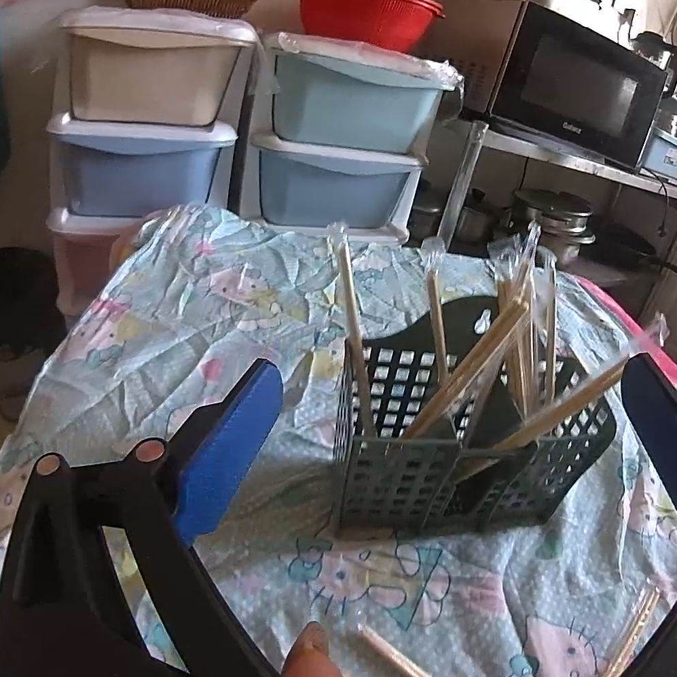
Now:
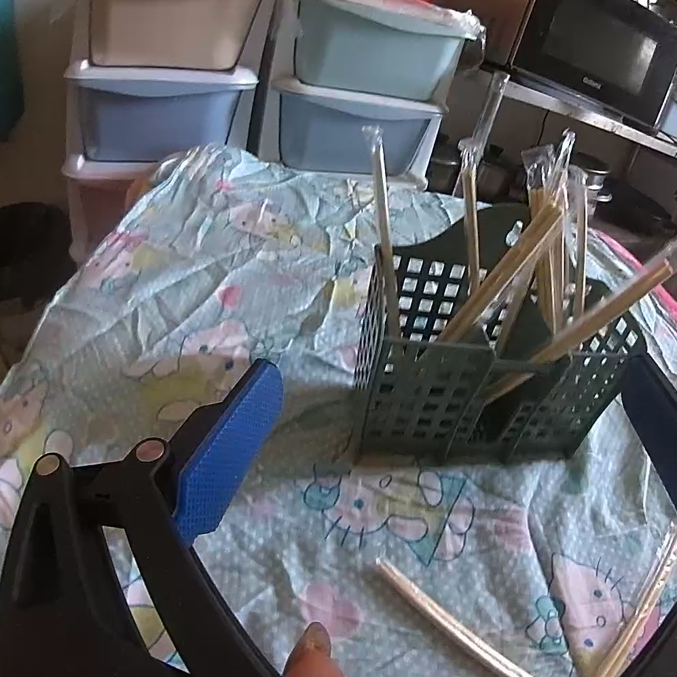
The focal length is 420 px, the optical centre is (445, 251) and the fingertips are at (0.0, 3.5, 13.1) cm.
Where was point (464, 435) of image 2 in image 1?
[439, 511]
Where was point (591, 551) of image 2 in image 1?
[565, 612]
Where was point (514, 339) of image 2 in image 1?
[483, 424]
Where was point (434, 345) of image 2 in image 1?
[402, 442]
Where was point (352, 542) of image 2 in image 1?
[335, 610]
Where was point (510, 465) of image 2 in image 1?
[486, 534]
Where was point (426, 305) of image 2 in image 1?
[398, 391]
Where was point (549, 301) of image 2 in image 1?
[518, 387]
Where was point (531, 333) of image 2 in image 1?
[500, 419]
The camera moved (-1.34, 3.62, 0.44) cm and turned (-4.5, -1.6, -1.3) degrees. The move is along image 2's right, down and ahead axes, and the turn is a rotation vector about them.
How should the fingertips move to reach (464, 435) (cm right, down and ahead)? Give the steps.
In image 1: (439, 511)
Lens distortion: too large to triangulate
Estimated depth ≈ 25.3 cm
Right of the camera ≈ 1.3 cm
Down from the camera ≈ 11.9 cm
From the fingertips = (right, down, depth) − fingertips = (1.3, 11.9, 25.3) − (0.0, 3.5, 13.1) = (1.3, 8.4, 12.2) cm
Would the fingertips close on that exact spot? no
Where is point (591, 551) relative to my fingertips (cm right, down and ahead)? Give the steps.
In image 1: (565, 612)
Lens distortion: significant, but it mostly cancels in the depth
Corrected for the turn = (565, 612) rotated by (4.5, 1.6, 1.3) degrees = (563, 563)
Disparity in x = 563 − 591 = -28 px
Pixels from centre = 563 − 445 = 118 px
Depth = (focal length × move right − pixels from centre × move ahead) / disparity = (420 × (-1.34) − 118 × 0.44) / (-28) = (-562.8 − 51.92) / (-28) = -614.72 / (-28) = 22.0 cm
Right of the camera ≈ 10.0 cm
Down from the camera ≈ 20.6 cm
From the fingertips = (right, down, depth) − fingertips = (10.0, 20.6, 22.0) − (0.0, 3.5, 13.1) = (10.0, 17.1, 8.9) cm
Would the fingertips close on that exact spot? no
